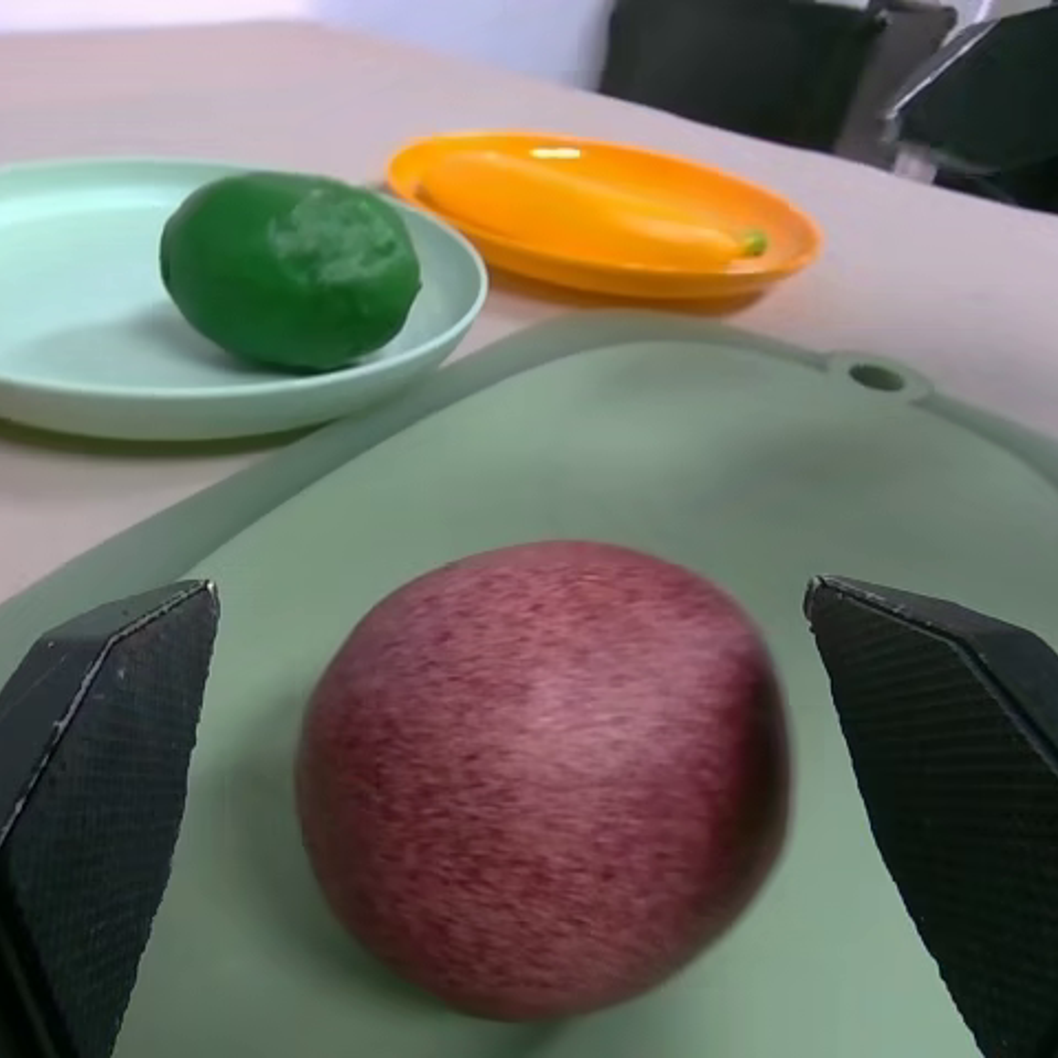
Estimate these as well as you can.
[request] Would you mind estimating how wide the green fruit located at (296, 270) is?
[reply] 7.3 cm
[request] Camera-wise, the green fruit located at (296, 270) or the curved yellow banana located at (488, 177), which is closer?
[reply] the green fruit
